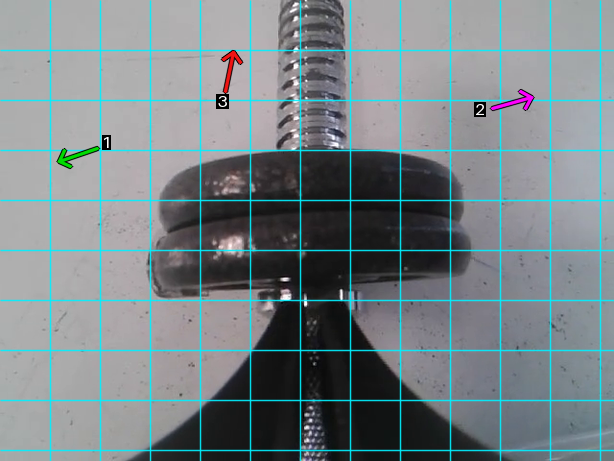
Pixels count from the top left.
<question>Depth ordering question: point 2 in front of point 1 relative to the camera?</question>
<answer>no</answer>
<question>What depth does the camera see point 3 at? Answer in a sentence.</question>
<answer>Looking through the camera, point 3 is about 0.201 meters away.</answer>
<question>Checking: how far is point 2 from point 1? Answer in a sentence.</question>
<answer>The distance separating point 2 and point 1 is roughly 0.202 meters.</answer>
